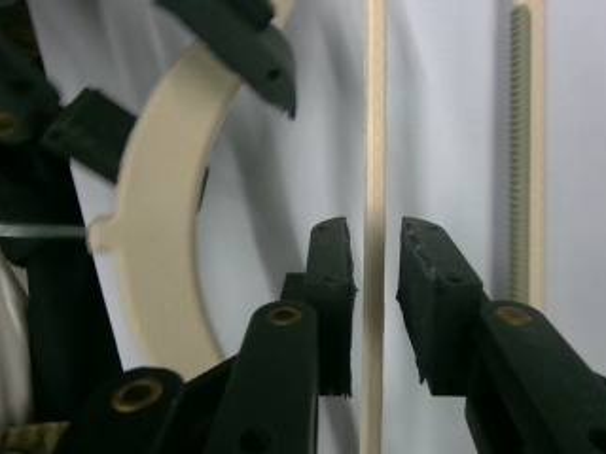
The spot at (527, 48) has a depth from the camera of 13.4 centimetres.
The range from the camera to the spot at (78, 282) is 21.5 centimetres.
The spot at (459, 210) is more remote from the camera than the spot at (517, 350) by 8.1 centimetres.
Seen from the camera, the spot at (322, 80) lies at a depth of 15.2 centimetres.
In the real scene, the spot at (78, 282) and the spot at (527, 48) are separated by 22.4 centimetres, point to point.
